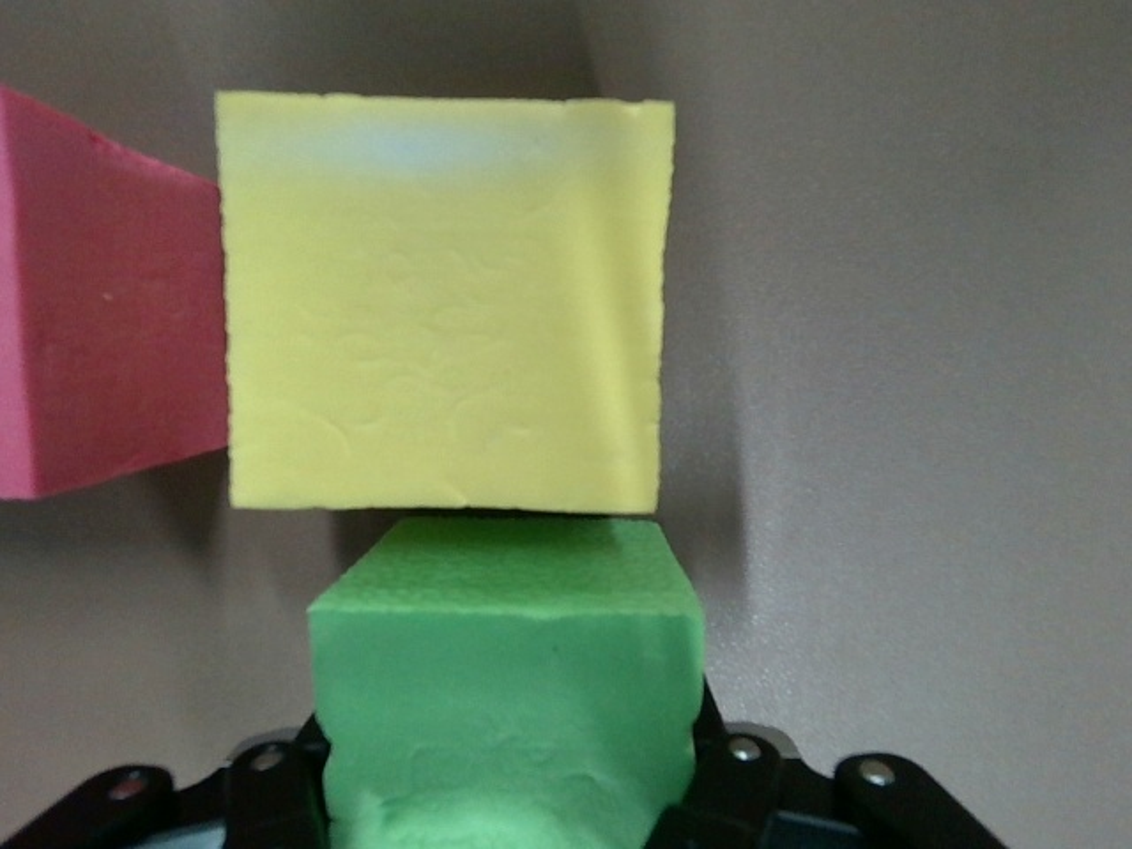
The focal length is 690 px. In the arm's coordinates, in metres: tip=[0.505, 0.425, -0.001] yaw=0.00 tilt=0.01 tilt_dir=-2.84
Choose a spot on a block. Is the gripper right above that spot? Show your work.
Block: pixel (443, 287)
Going straight down, the gripper lands at: (525, 672)
Offset right in the image: about -0.005 m
Offset up in the image: about 0.087 m
Image right, in the arm's axes = (cos(yaw), sin(yaw)) = (cos(0.00), sin(0.00)) = (1.000, 0.000)
Image up, in the arm's axes = (-sin(yaw), cos(yaw)) = (0.000, 1.000)
Move = offset right * image right + offset up * image up = -0.005 * (1.000, 0.000) + 0.087 * (0.000, 1.000) = (-0.005, 0.087) m
Goal = tip + move = (0.505, 0.425) + (-0.005, 0.087) = (0.500, 0.512) m
Length of the move = sqrt((-0.005)^2 + 0.087^2) = 0.087 m
Lined up (within 0.02 m)? 0.087 >= 0.02, so no
